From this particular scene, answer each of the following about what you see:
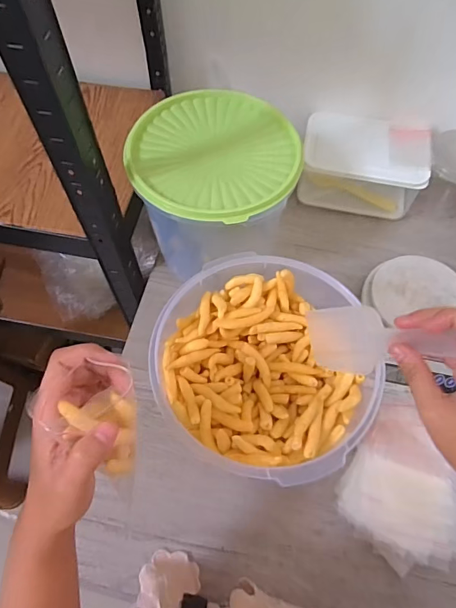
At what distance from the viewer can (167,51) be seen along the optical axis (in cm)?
62.7

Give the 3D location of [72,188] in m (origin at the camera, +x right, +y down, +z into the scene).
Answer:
(-0.172, -0.128, 0.471)

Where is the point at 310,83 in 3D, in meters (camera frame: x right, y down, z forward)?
(0.129, -0.343, 0.663)

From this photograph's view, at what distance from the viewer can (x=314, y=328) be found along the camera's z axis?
386mm

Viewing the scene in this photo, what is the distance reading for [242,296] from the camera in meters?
0.443

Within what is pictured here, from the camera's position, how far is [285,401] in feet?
1.347

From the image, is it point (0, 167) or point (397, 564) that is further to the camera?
point (0, 167)

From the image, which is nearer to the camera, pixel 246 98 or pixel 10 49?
pixel 10 49

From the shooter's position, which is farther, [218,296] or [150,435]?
[150,435]

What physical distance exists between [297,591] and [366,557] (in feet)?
0.279

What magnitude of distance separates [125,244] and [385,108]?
1.487 feet

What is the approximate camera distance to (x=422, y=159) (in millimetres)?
641

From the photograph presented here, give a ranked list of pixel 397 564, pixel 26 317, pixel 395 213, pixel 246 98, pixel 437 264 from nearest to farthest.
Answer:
pixel 397 564 < pixel 246 98 < pixel 437 264 < pixel 395 213 < pixel 26 317

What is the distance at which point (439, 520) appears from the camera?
473 millimetres

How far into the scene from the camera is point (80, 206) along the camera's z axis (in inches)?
19.48

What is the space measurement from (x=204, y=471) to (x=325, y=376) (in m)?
0.197

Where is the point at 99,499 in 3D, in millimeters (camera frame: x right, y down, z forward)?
(-148, 225, 490)

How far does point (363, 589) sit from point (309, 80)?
0.685 metres

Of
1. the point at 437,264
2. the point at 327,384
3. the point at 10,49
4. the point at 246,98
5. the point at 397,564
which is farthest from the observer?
the point at 437,264

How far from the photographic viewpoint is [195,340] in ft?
1.338

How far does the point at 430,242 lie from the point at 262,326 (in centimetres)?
39.5

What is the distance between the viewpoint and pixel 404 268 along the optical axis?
2.016ft

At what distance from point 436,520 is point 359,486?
0.290 ft
